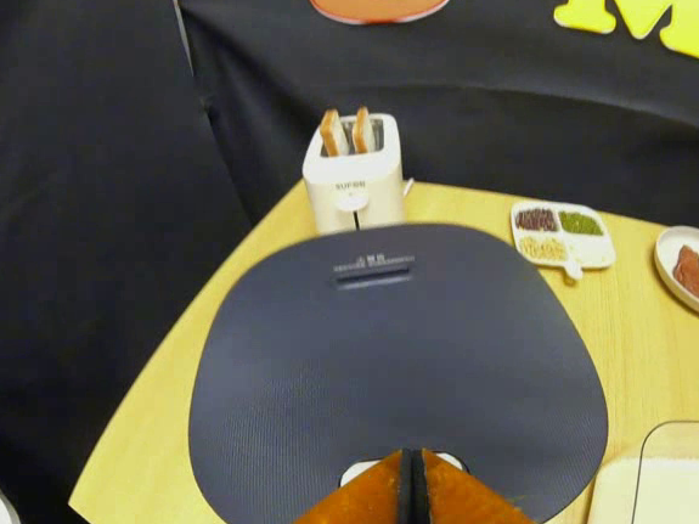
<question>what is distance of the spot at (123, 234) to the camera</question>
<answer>74.9 centimetres</answer>
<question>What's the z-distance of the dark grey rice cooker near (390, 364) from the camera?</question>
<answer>18.6 centimetres</answer>
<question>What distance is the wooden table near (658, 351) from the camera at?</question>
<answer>32.8 centimetres</answer>
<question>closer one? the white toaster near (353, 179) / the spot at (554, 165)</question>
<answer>The white toaster near (353, 179)</answer>
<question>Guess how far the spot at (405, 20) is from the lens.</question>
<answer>55.7 centimetres</answer>
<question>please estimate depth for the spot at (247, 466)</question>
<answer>15.7 centimetres</answer>
